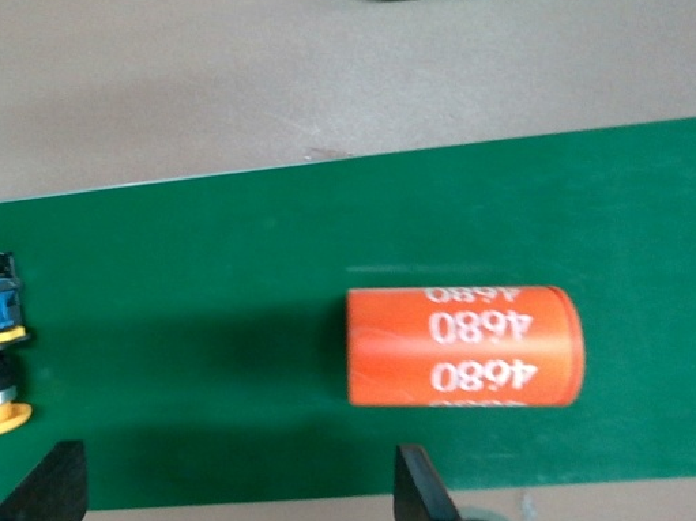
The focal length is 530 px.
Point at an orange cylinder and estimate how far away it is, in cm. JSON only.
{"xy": [481, 346], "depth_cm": 18.9}
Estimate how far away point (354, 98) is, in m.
0.285
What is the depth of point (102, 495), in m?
0.240
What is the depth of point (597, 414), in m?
0.218
